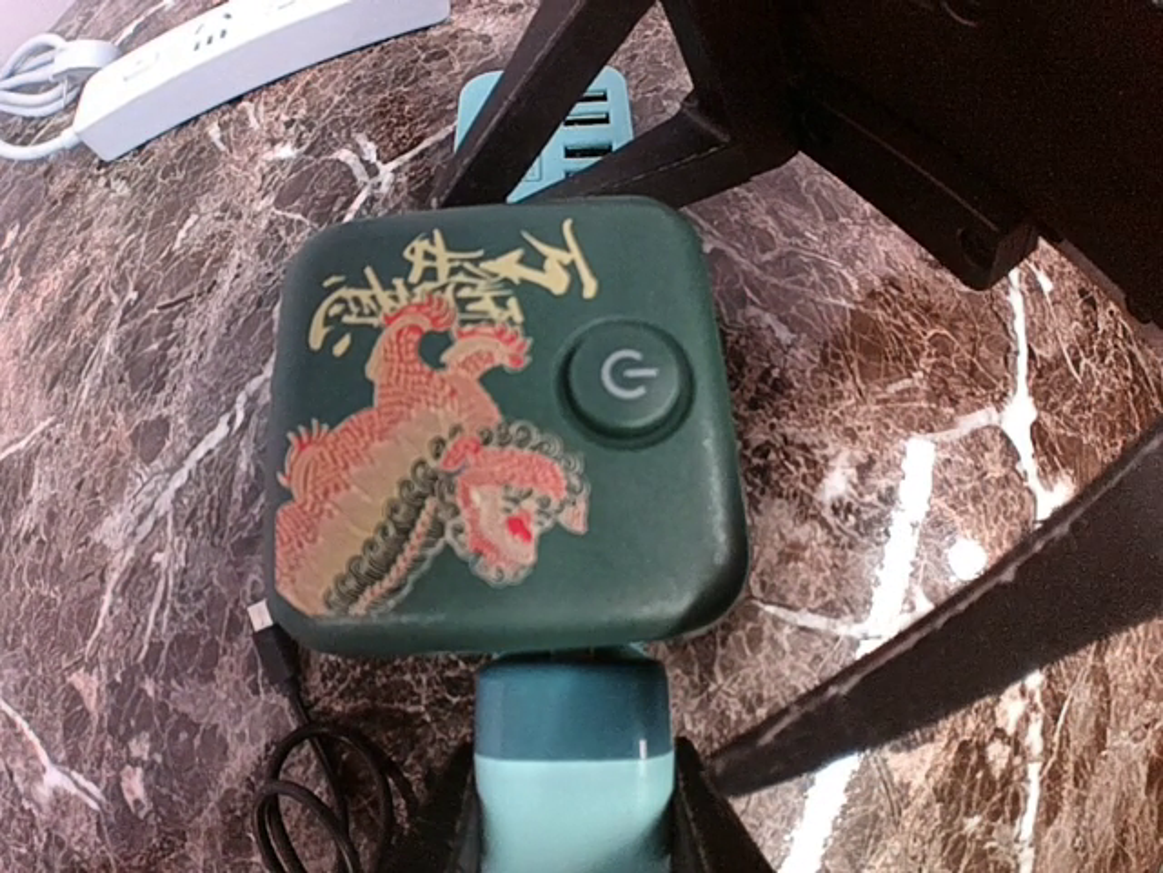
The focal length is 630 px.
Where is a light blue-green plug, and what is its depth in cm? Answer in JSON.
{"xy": [573, 746], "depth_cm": 7.2}
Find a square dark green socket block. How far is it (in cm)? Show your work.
Pixel: (509, 417)
Edge pixels: (267, 444), (732, 415)
Apparent size = √((732 − 267)² + (444 − 415)²) = 466 px
Physical size ≈ 5.4 cm
Distance from the camera = focal length × physical size ÷ apparent size = 630 × 5.4 ÷ 466 = 7.3 cm
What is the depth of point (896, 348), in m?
0.16
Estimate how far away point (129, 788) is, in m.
0.14
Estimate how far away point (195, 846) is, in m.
0.13
